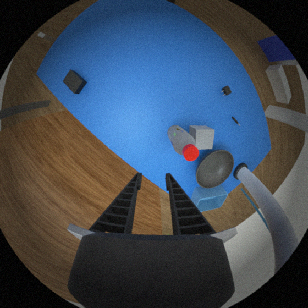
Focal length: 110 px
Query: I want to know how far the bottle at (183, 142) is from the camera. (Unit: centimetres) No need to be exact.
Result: ~20 centimetres
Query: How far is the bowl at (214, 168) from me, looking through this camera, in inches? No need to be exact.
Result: ~15 inches
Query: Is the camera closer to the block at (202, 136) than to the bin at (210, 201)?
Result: yes
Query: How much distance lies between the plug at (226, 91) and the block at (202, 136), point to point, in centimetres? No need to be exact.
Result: ~19 centimetres
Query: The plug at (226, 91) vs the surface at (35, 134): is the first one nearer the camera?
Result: yes
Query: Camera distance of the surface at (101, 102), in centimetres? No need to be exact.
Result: ~28 centimetres
